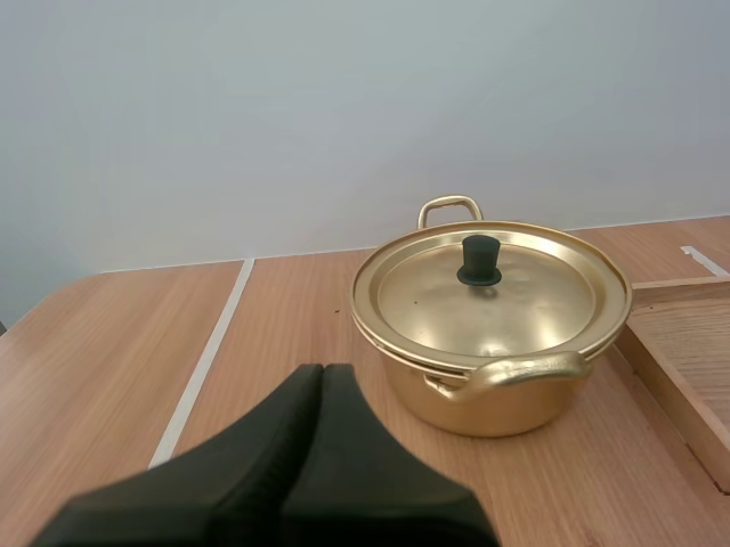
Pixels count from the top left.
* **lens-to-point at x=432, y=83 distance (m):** 0.408
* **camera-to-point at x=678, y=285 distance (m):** 0.339
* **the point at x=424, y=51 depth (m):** 0.394
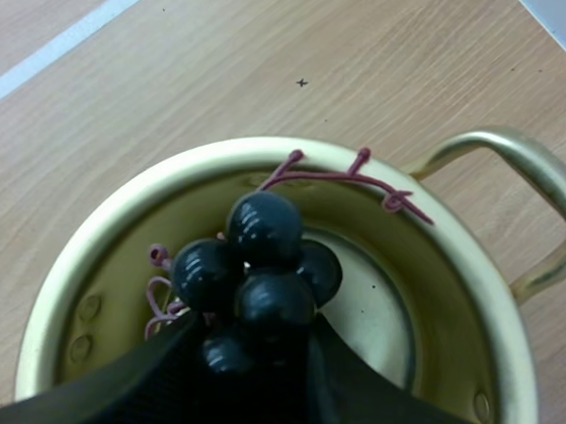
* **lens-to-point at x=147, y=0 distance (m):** 0.232
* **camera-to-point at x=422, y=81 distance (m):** 0.203
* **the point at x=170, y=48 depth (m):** 0.225
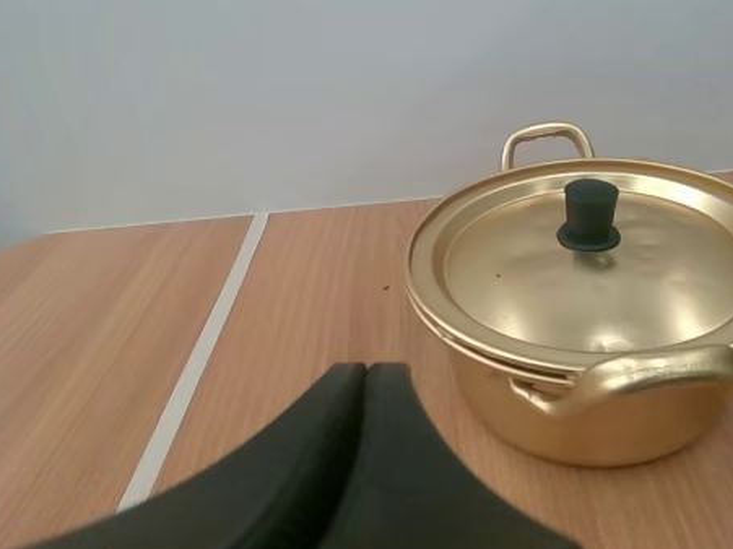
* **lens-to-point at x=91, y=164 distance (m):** 0.502
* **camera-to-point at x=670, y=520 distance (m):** 0.236
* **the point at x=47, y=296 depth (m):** 0.453
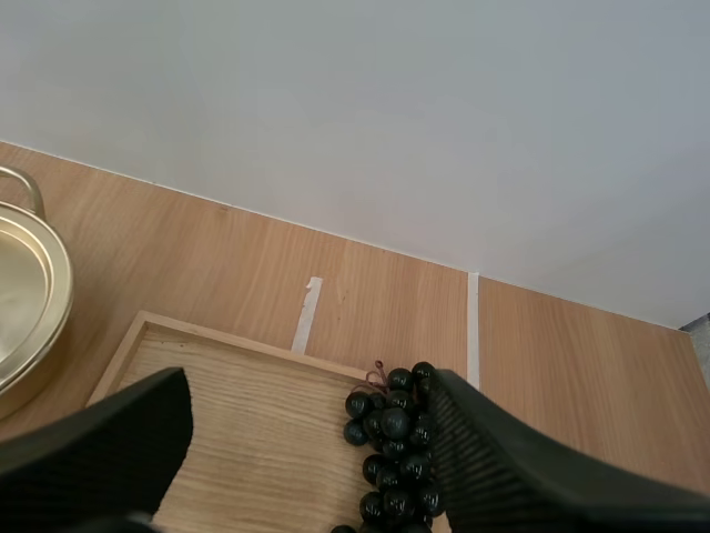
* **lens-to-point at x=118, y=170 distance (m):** 0.436
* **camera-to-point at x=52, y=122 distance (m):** 0.397
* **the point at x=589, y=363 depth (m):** 0.440
